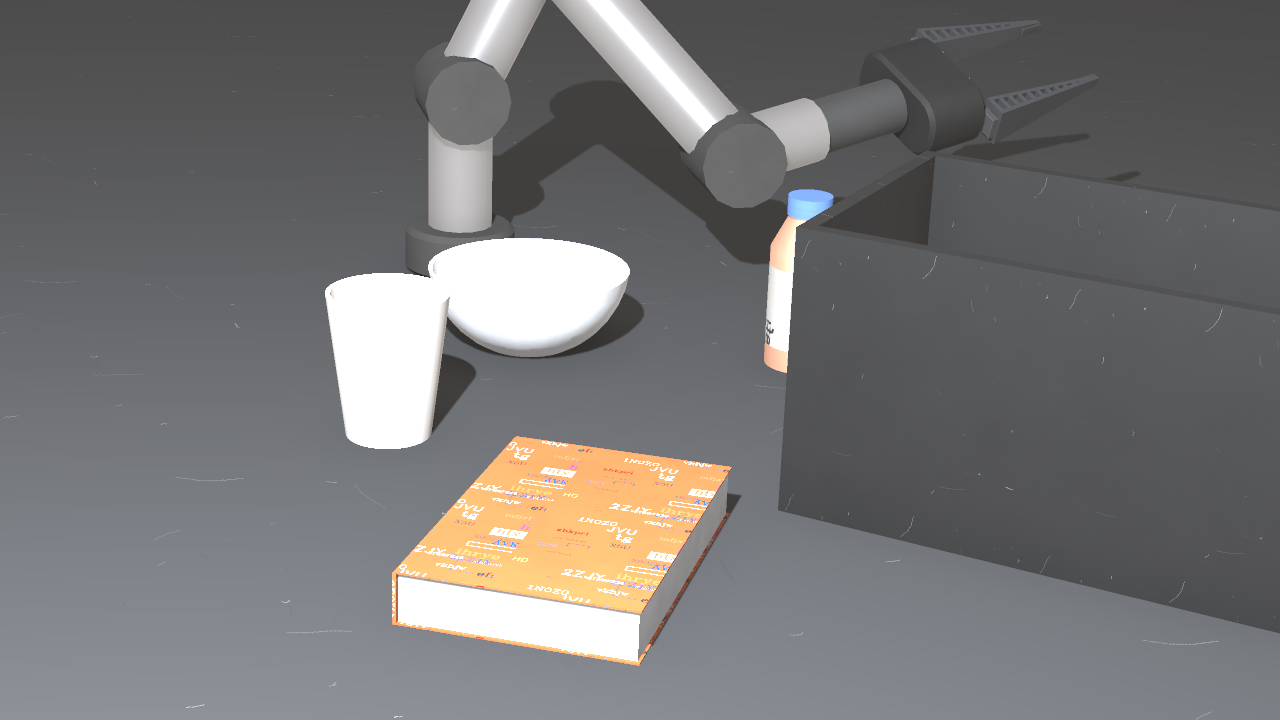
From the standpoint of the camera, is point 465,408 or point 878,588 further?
point 465,408

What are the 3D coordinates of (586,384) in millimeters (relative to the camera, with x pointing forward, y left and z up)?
(1404, 35, -16)

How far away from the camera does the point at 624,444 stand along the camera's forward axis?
1.310m

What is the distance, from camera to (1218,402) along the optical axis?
1083 mm

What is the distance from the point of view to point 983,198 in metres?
1.315

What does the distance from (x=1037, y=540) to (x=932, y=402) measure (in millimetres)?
93

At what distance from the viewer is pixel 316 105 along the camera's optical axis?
2091 millimetres

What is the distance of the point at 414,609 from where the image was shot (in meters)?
1.073

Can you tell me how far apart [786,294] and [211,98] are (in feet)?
2.901

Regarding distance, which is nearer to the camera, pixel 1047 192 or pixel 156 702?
pixel 156 702

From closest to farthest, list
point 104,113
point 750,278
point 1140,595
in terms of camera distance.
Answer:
point 1140,595
point 750,278
point 104,113

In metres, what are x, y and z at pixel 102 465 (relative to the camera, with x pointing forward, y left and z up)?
(1.251, 0.315, -0.062)

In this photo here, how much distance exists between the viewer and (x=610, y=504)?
1153 millimetres

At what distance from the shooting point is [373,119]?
2047 millimetres

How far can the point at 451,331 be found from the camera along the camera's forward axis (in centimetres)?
149.1

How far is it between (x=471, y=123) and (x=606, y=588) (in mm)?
583

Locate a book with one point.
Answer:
(565, 550)

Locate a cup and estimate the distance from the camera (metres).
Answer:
(388,355), 1.260 metres

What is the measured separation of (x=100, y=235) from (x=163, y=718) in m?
0.763
